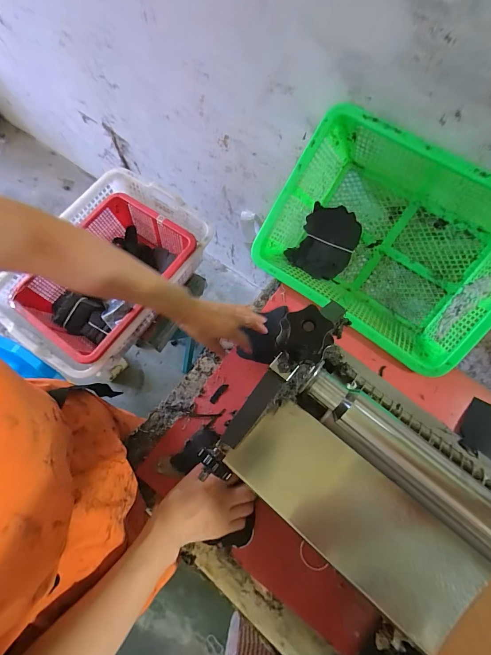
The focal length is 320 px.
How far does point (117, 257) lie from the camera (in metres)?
0.396

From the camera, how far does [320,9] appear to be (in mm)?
437

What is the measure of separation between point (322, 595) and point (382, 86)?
73.6 centimetres

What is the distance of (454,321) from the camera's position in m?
0.537

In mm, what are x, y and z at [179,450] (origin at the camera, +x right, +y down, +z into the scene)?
(-108, 200, 519)

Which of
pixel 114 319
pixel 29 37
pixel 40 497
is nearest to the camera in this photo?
pixel 40 497

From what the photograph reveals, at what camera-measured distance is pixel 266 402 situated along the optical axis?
30.3 cm

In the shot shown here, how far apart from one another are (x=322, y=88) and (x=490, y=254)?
39.5 centimetres

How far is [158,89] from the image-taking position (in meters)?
0.805

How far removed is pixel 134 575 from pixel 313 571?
25.9 centimetres

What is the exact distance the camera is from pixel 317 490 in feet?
1.633

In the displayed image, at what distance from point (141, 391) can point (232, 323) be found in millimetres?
892

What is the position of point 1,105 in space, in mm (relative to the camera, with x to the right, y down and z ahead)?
(-1238, -1125, 1619)

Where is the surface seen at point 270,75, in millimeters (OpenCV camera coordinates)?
(45, -448, 567)

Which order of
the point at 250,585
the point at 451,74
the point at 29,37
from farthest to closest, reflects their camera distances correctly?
the point at 29,37 > the point at 250,585 > the point at 451,74

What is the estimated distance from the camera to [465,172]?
0.449 meters

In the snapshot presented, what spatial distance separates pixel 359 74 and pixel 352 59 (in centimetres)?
2.2

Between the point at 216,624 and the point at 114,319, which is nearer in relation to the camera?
the point at 114,319

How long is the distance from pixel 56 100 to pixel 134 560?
1.529 metres

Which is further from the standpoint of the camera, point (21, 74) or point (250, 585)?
point (21, 74)

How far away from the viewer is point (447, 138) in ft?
1.523

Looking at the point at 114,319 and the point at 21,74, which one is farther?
the point at 21,74

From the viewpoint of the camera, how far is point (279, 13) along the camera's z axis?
0.490m
